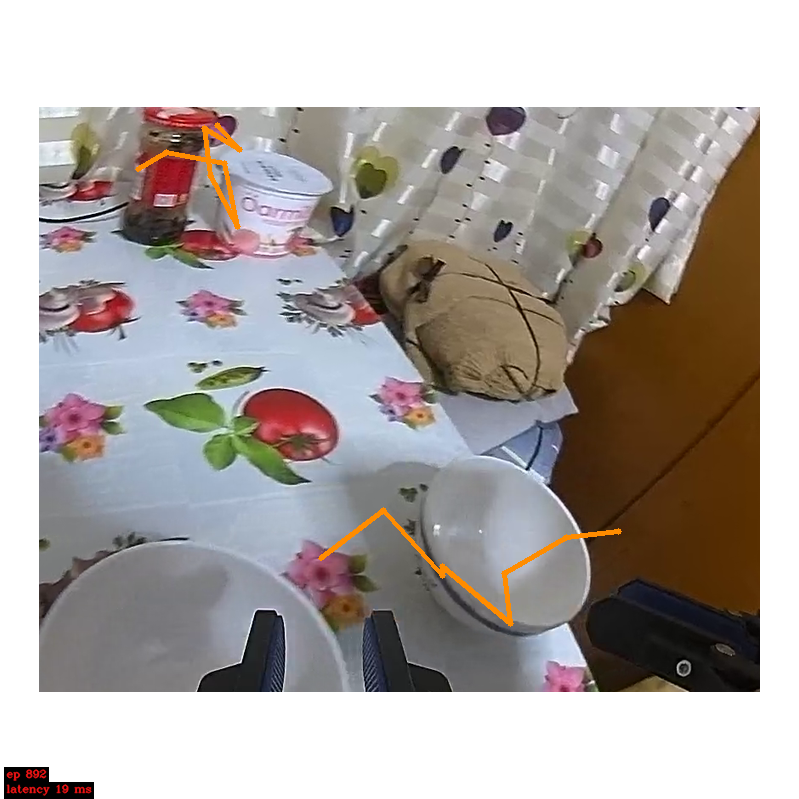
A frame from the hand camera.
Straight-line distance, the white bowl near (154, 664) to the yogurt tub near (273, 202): 425mm.
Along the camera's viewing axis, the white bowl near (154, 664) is 142mm out.
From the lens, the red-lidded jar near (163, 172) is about 405mm away.
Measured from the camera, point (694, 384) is 855mm away.
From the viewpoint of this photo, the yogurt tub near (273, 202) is 463mm away.
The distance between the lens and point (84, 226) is 436mm.
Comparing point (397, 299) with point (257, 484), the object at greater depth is point (397, 299).
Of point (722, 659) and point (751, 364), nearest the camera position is point (722, 659).
